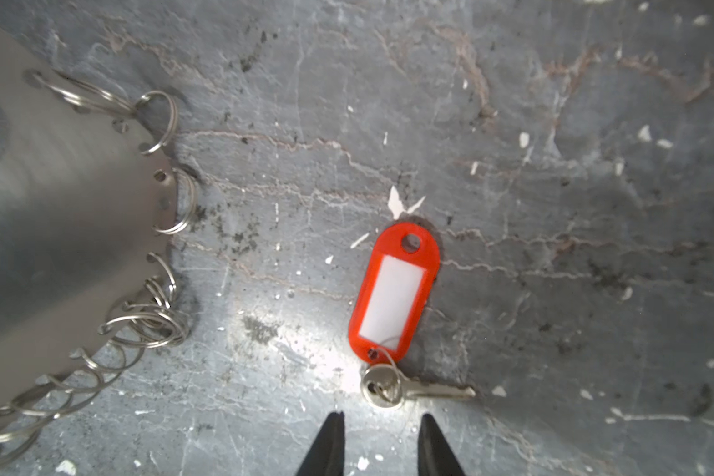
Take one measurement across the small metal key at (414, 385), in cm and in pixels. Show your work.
Real span ≈ 3.3 cm
Endpoints: (360, 385), (452, 385)
Span in the image = 452 - 360 = 92 px
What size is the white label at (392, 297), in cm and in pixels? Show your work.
Real span ≈ 3.0 cm
Endpoints: (376, 344), (405, 261)
Span in the image = √((405 - 376)² + (344 - 261)²) = 88 px
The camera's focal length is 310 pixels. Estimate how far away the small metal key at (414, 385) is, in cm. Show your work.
Distance = focal length · real span / span in the image = 310 · 3.3 / 92 = 11.1 cm
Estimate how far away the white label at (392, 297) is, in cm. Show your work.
Distance = focal length · real span / span in the image = 310 · 3.0 / 88 = 10.6 cm
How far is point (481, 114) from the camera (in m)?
0.093
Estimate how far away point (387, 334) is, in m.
0.108
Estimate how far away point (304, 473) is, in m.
0.070
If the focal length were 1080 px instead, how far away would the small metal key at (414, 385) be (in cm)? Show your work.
Distance = focal length · real span / span in the image = 1080 · 3.3 / 92 = 38.7 cm
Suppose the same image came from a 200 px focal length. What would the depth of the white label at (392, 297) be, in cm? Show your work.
Distance = focal length · real span / span in the image = 200 · 3.0 / 88 = 6.8 cm
